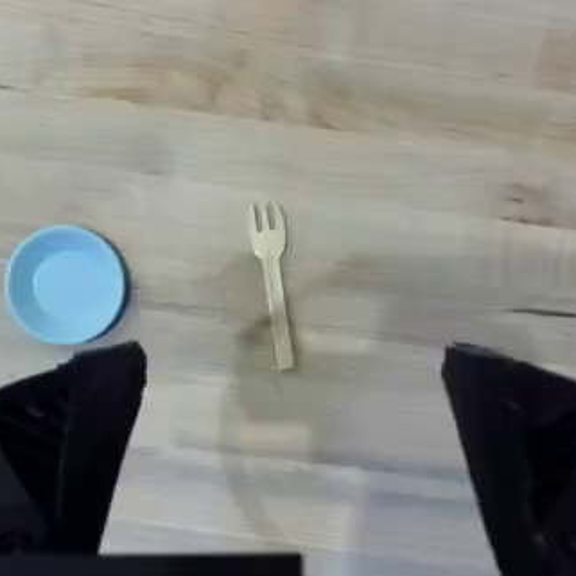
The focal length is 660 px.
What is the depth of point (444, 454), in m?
0.45
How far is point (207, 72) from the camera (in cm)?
44.0
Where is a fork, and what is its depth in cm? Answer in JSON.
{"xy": [275, 284], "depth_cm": 43.8}
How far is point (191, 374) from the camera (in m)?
0.44
